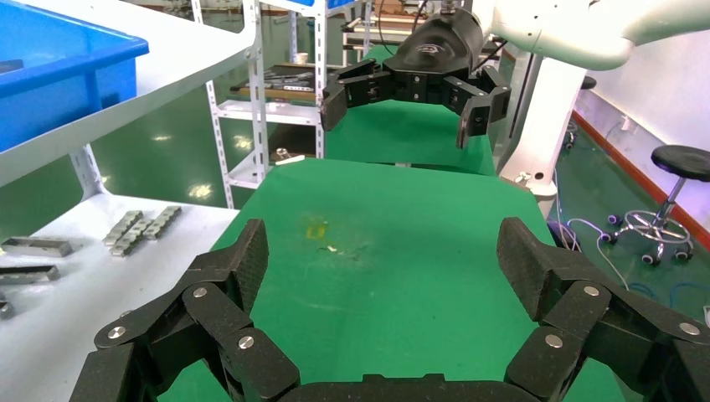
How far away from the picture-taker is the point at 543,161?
1.702 m

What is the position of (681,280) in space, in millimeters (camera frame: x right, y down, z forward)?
(1675, 384, 1855)

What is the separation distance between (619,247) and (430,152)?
57.93 inches

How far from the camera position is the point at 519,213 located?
0.718 metres

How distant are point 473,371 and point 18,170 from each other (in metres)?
0.493

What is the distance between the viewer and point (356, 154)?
1395 millimetres

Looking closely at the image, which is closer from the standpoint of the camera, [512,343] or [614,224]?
[512,343]

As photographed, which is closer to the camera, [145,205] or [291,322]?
[291,322]

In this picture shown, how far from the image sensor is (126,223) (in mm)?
769

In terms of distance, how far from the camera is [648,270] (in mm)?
1894

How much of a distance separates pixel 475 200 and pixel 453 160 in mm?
614

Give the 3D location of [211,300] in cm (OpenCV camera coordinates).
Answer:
(-4.1, 2.7, 10.3)

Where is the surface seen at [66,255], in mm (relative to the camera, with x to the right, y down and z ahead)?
(-562, 98, 701)

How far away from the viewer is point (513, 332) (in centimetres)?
48.7

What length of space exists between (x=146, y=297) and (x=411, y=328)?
0.458m

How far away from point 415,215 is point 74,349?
0.591 m

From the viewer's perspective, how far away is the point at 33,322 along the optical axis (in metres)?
0.571

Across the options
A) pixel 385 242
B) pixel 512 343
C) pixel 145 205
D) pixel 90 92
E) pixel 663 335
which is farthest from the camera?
pixel 145 205

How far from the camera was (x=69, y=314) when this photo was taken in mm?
586

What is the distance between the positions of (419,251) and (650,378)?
51.8 cm

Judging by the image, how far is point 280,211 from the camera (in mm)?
685

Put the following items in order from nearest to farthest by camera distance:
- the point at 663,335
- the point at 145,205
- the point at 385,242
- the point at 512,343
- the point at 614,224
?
the point at 663,335 < the point at 512,343 < the point at 385,242 < the point at 145,205 < the point at 614,224

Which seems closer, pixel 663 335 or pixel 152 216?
pixel 663 335
